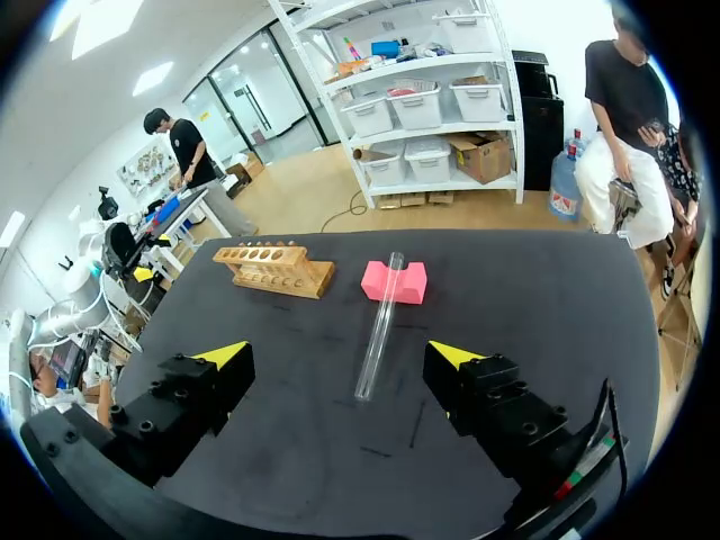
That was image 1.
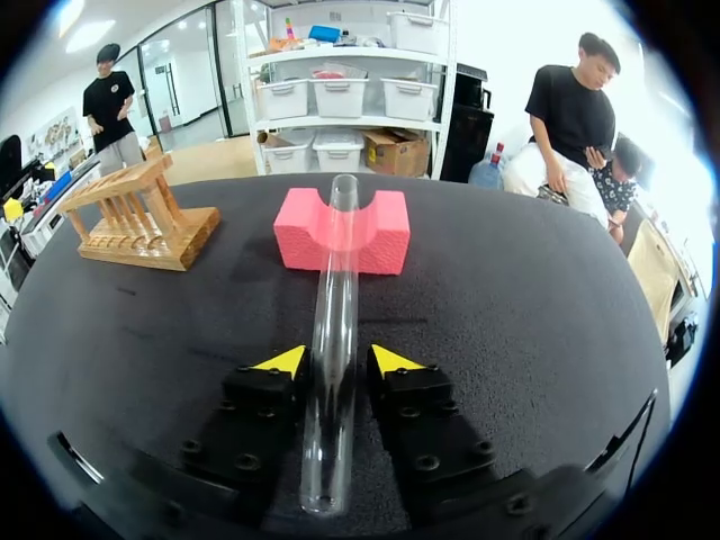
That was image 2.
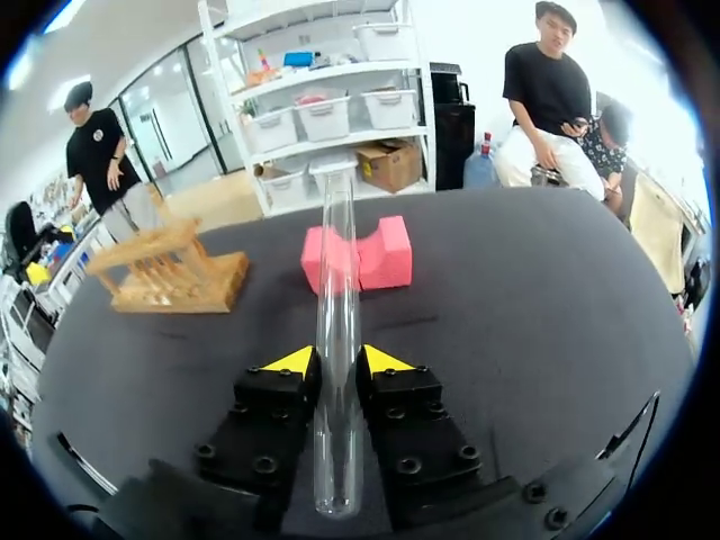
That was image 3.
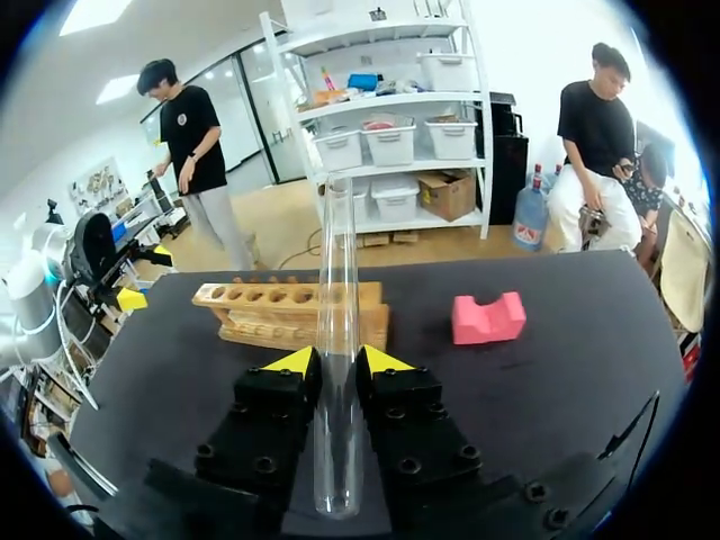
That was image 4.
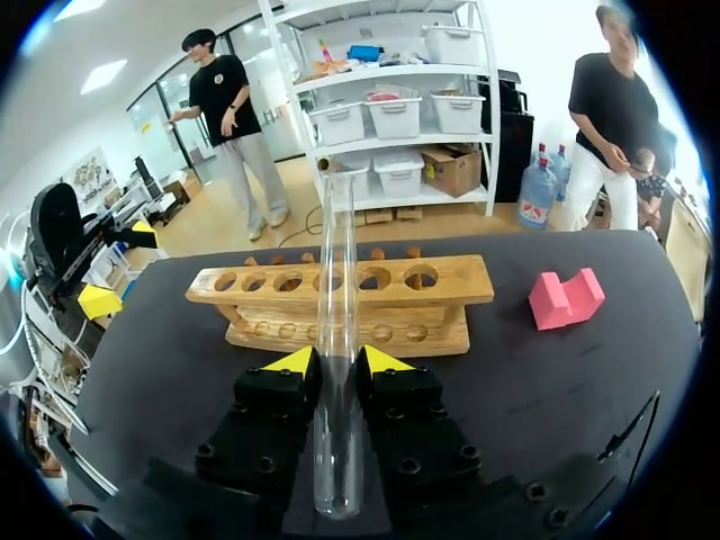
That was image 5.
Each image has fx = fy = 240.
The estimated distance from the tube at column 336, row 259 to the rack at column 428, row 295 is six centimetres.
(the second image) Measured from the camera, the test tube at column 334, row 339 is ten centimetres away.
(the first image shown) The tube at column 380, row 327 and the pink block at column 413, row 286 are seven centimetres apart.
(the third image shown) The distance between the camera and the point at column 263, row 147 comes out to one hundred twenty-five centimetres.
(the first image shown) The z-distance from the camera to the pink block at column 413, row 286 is twenty-eight centimetres.
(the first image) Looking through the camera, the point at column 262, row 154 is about four hundred twenty centimetres away.
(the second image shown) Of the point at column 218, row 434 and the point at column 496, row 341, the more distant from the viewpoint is the point at column 496, row 341.
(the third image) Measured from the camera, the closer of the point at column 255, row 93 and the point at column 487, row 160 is the point at column 255, row 93.
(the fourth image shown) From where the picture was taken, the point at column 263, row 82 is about two hundred forty-eight centimetres away.
